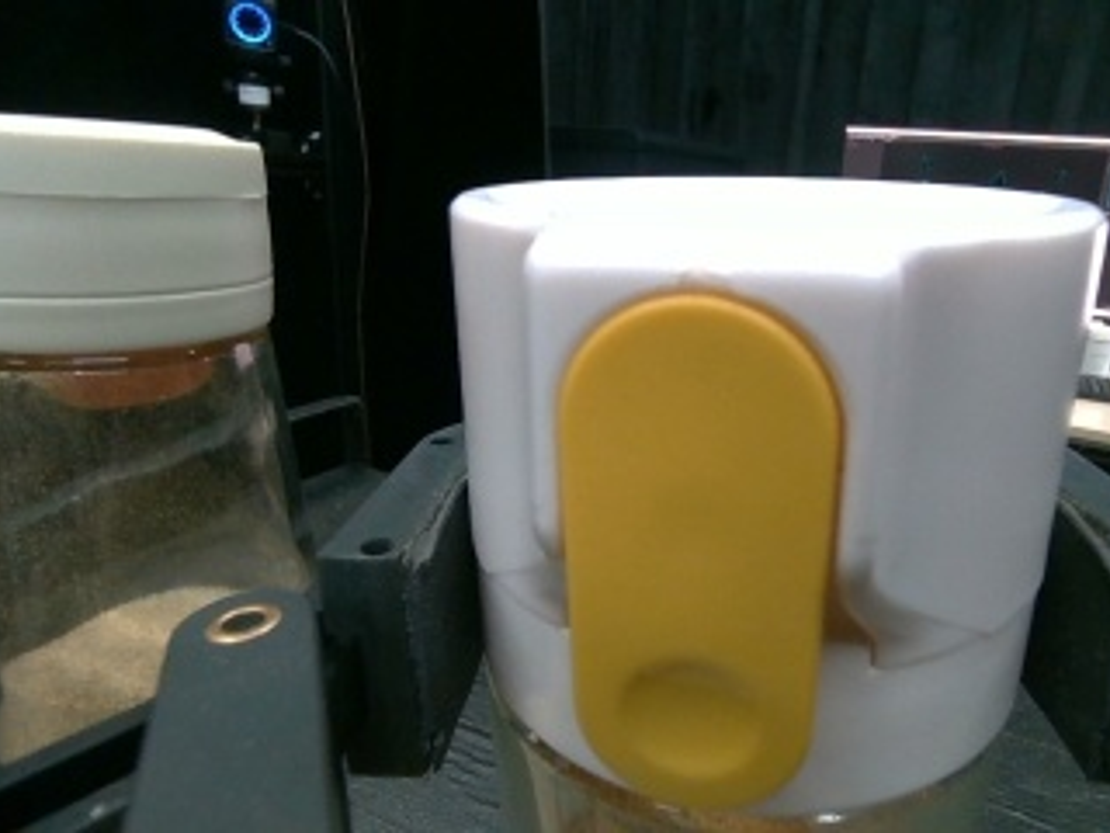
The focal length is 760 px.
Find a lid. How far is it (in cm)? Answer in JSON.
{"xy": [98, 216], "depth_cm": 13.9}
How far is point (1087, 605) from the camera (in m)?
0.074
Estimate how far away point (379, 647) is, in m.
0.070
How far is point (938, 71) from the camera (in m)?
1.931
